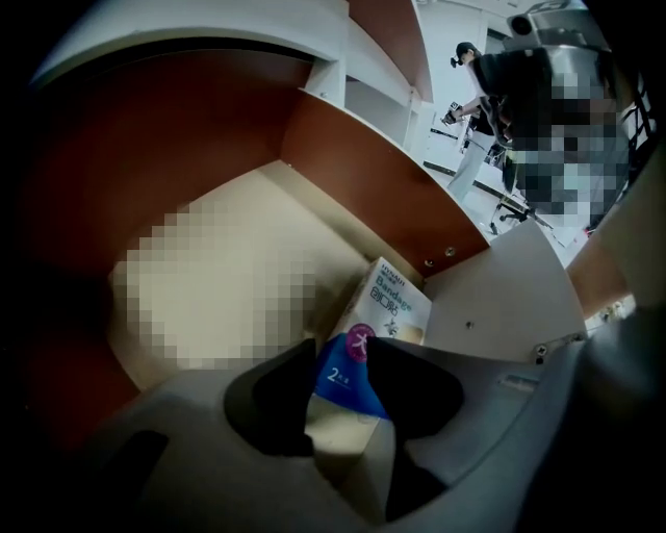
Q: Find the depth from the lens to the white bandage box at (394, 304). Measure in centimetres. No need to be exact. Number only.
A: 15
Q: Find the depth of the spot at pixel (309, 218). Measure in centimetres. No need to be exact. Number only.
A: 18
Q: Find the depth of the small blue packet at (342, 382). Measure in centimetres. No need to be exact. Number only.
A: 10
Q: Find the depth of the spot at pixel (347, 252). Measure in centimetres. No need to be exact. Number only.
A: 18
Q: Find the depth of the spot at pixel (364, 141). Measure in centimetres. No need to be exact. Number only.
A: 13
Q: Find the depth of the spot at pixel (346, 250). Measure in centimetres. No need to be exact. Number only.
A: 18
